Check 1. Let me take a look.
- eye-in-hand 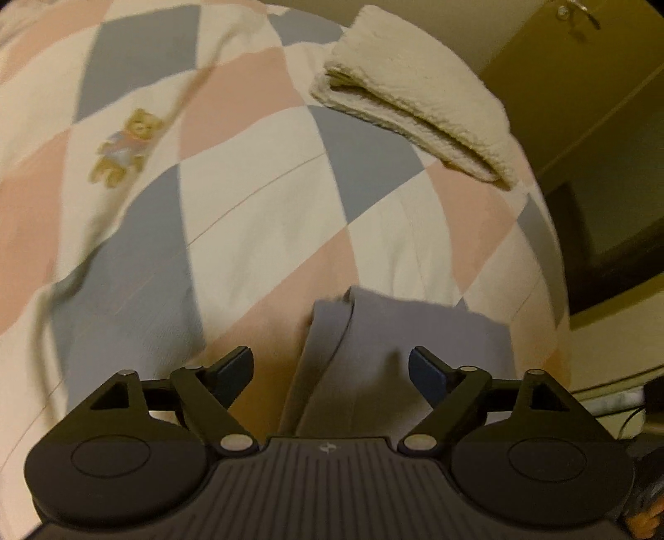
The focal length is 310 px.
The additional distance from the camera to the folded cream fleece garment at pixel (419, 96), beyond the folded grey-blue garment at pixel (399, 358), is 9.9 cm.
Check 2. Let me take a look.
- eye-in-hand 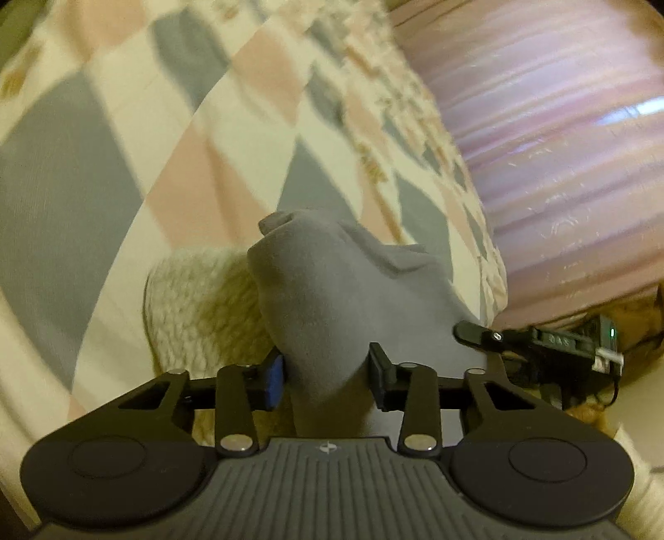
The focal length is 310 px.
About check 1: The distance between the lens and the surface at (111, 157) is 18.3 cm.
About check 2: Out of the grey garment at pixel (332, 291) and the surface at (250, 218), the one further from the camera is the surface at (250, 218).
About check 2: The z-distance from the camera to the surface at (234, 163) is 21.6 cm.
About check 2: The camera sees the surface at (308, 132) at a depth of 29.0 cm.
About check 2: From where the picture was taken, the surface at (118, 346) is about 12.8 cm away.
